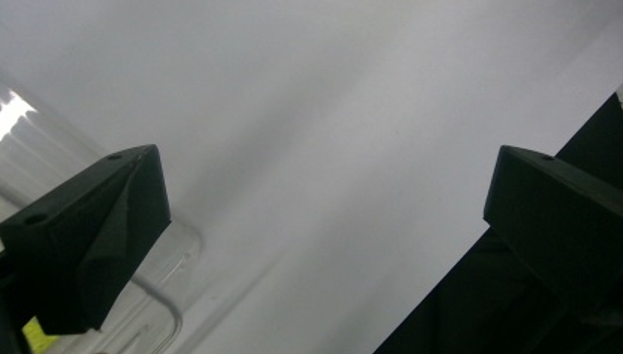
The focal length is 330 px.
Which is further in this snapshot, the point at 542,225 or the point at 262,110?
the point at 262,110

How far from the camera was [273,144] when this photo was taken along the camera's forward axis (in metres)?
0.182

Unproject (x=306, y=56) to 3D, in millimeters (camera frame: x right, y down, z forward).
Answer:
(-3, -66, 178)

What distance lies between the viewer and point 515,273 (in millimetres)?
253

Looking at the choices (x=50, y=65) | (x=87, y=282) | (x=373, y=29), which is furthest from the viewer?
(x=373, y=29)

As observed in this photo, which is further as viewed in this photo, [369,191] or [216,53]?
[369,191]

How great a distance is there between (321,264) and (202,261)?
0.071 m

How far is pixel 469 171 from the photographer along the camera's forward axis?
0.216m

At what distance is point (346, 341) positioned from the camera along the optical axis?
0.711 feet

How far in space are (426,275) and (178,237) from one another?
16.2 centimetres

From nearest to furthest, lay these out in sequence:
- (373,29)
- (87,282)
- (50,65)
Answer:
1. (87,282)
2. (50,65)
3. (373,29)

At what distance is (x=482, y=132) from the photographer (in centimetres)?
21.3

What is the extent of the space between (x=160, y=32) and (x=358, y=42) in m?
0.104

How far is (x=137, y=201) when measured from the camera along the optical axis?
74 millimetres

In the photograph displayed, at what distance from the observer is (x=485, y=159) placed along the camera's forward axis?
0.713 feet

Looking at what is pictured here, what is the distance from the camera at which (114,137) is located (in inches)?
6.42

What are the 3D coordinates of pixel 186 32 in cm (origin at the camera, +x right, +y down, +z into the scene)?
(-6.3, -7.3, 16.2)

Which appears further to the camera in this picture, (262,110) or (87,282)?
(262,110)

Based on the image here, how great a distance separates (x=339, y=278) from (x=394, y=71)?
0.132 meters

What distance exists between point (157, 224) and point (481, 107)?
0.204 m

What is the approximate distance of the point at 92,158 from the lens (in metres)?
0.163

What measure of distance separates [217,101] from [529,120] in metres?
0.204

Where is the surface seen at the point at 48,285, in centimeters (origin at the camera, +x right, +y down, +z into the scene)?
(-4.5, 1.9, 5.5)
